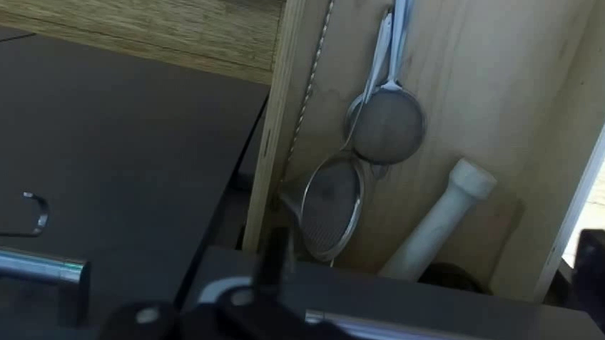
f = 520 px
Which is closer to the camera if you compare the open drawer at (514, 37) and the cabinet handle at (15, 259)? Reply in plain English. From the camera's viewpoint, the closer of the open drawer at (514, 37) and the cabinet handle at (15, 259) is the cabinet handle.
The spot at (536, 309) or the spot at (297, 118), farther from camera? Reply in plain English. Of the pair the spot at (536, 309) and the spot at (297, 118), the one farther out is the spot at (297, 118).
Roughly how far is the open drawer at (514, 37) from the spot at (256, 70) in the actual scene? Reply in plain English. The actual distance between the open drawer at (514, 37) and the spot at (256, 70) is close to 0.650 m.
